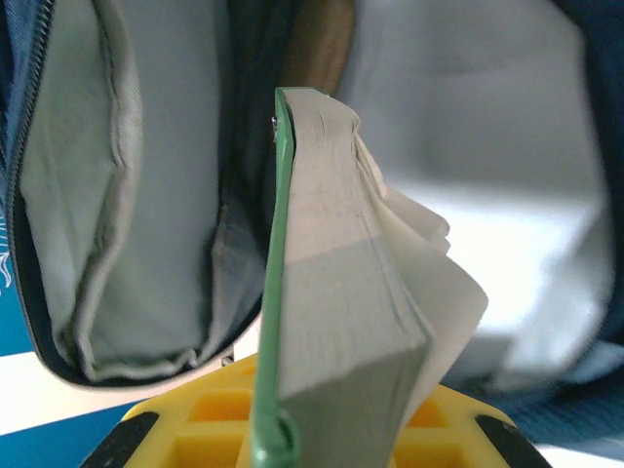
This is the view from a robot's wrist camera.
From where this photo was taken, how far away is the surface at (16, 423)? Roughly is fine. -> 54 cm.
Can you tell me whether the surface at (220, 433) or the surface at (550, 361) is closer to the camera? -> The surface at (220, 433).
What distance is the surface at (586, 372) from the camera at? Roughly is fine. -> 21 cm.
The surface at (332, 24) — depth? Roughly is fine. -> 25 cm.
